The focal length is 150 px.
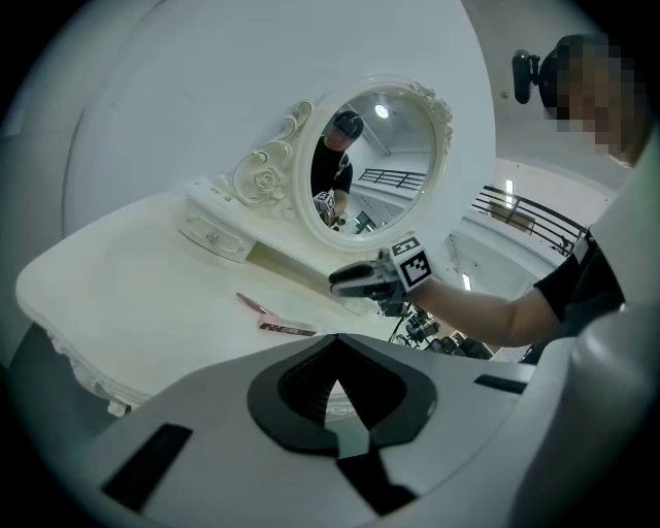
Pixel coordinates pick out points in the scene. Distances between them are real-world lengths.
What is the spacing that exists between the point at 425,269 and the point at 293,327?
0.885ft

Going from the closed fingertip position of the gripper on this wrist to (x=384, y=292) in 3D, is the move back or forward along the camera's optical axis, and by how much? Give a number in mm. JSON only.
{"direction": "forward", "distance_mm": 180}

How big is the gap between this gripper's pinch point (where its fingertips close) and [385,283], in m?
0.188

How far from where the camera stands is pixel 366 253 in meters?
0.618

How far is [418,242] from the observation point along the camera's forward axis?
0.850 ft

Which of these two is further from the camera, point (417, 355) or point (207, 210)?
point (207, 210)

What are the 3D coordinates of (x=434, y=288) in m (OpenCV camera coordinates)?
(0.206, 0.053, 0.276)

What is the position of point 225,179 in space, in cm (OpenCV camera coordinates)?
(-27.7, -21.4, 33.4)

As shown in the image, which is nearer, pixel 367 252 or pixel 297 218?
pixel 297 218

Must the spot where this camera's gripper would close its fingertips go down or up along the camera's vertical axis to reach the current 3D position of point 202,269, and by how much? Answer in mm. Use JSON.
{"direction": "up", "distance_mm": 38}

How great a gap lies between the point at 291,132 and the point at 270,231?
267 mm

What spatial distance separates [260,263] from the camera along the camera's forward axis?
1.372ft

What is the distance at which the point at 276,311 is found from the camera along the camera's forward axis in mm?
318

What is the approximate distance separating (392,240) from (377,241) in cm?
7.3

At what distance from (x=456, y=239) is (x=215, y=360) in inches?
164.57

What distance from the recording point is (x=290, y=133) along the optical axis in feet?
1.073

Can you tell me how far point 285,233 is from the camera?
18.20 inches

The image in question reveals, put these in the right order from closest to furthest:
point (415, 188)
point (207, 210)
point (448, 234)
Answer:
point (207, 210) < point (448, 234) < point (415, 188)

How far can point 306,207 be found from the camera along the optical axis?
0.443 meters

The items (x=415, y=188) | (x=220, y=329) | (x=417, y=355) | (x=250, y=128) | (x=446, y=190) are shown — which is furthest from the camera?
(x=415, y=188)

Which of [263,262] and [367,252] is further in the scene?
[367,252]

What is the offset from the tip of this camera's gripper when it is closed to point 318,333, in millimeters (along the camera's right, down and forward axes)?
(-40, 118, 241)

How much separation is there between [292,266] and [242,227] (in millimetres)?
247

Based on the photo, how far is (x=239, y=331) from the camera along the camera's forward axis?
0.217 metres

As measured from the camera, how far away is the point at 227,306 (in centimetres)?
23.5

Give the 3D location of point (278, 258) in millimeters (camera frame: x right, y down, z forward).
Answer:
(-171, -11, 494)

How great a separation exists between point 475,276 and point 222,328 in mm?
5074
